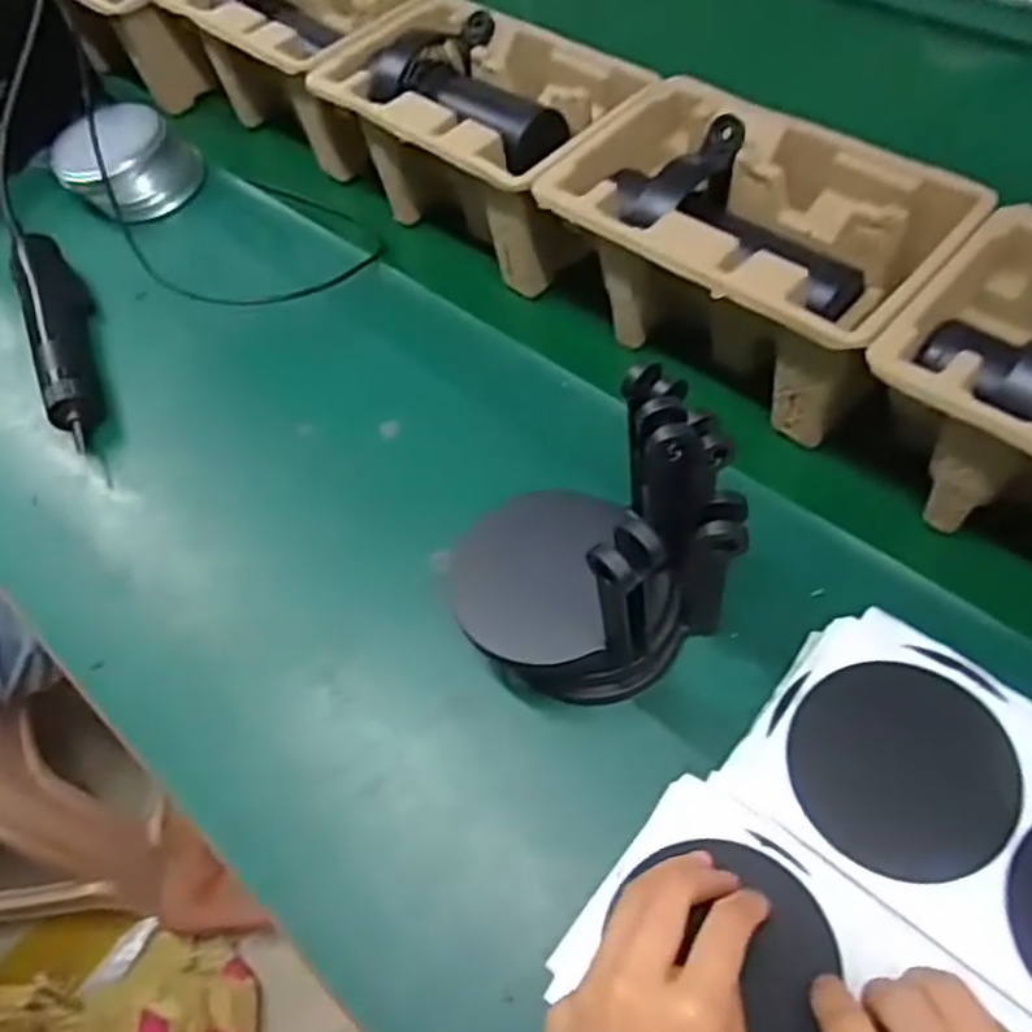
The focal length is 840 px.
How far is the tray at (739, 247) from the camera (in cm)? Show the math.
Edges: (533, 191), (872, 385)
Real size ≈ 24.4 cm
Apparent size = sqrt((872 - 533)^2 + (385 - 191)^2) = 391 px
Depth = focal length * real size / apparent size = 840 * 24.4 / 391 = 52.4 cm
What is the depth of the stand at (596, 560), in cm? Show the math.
Edges: (476, 649), (712, 416)
Real size ≈ 16.1 cm
Apparent size = sqrt((712 - 476)^2 + (649 - 416)^2) = 332 px
Depth = focal length * real size / apparent size = 840 * 16.1 / 332 = 40.7 cm
